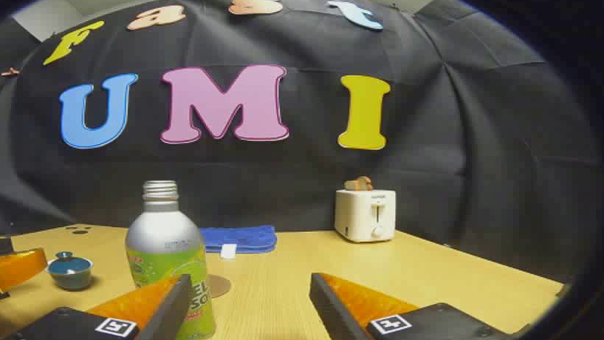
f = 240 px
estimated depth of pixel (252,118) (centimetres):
61.1
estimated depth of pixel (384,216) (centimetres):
50.4
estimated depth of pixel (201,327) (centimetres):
15.0
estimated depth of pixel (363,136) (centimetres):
65.9
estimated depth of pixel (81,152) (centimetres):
49.6
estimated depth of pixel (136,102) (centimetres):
53.1
